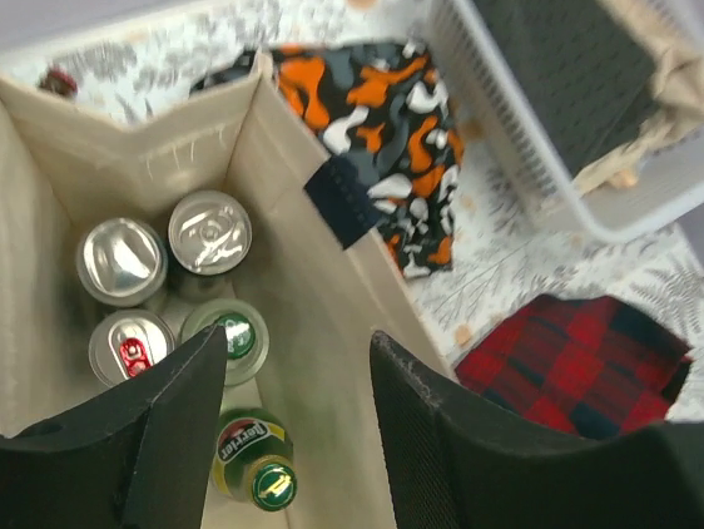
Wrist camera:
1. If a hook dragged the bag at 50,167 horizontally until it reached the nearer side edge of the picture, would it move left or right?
left
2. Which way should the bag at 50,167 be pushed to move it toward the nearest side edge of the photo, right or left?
left
